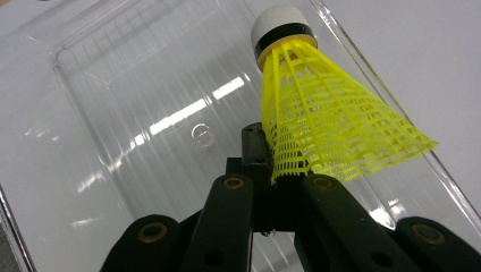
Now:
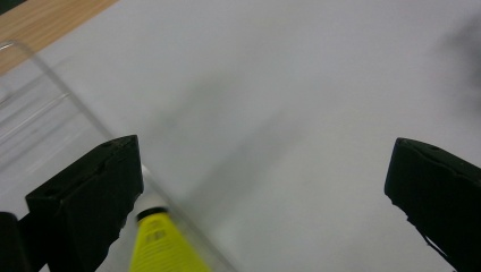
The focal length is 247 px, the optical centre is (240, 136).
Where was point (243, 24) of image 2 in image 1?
out of view
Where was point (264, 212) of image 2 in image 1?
[453, 168]
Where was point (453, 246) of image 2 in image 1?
on the gripper
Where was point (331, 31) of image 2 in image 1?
out of view
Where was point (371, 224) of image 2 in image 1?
out of view
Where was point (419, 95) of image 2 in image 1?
out of view
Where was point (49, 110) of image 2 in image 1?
out of view
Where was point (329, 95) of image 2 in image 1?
out of view
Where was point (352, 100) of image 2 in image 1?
out of view
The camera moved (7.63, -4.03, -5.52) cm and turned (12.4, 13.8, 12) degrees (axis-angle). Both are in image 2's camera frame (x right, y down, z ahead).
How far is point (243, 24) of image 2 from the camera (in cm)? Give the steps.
Same point in image 1: out of view, so can't triangulate
Depth ≈ 29.6 cm
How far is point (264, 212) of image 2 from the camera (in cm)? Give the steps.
Same point in image 1: (453, 168)
Lens distortion: small
With the camera's turn undone = (453, 168) rotated by (-12.4, -13.8, -12) degrees = (377, 180)
Shift in x = 377 − 264 = 113 px
Pixels from centre = 377 − 240 = 137 px
Depth = (focal length × move right − pixels from centre × move ahead) ÷ shift = (247 × 7.63 − 137 × (-5.52)) ÷ 113 = (1884.61 − (-756.24)) ÷ 113 = 2640.85 ÷ 113 = 23.4 cm
